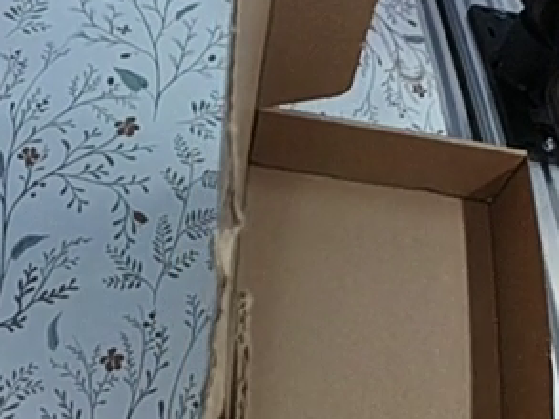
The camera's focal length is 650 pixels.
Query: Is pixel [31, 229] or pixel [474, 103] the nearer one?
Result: Should be pixel [31, 229].
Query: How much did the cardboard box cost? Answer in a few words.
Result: Can't tell from the photo.
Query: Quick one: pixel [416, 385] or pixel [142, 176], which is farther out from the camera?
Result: Pixel [142, 176] lies farther out.
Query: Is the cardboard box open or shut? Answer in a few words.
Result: It is open.
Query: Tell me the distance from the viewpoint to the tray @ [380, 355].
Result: About 15.4 in from the camera.
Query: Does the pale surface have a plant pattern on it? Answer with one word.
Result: Yes
